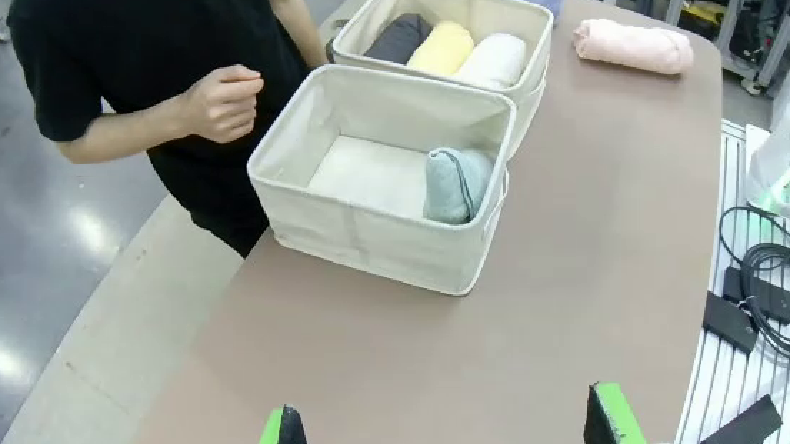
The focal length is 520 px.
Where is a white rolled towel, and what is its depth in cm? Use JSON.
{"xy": [493, 59], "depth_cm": 72.6}
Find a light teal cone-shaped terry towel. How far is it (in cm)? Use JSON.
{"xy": [457, 186], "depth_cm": 52.7}
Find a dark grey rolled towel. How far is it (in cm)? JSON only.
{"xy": [396, 37], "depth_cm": 78.7}
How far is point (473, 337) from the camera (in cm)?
60.7
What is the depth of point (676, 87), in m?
0.806
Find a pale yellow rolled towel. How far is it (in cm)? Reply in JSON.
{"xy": [443, 50], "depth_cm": 74.5}
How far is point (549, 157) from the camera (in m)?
0.736
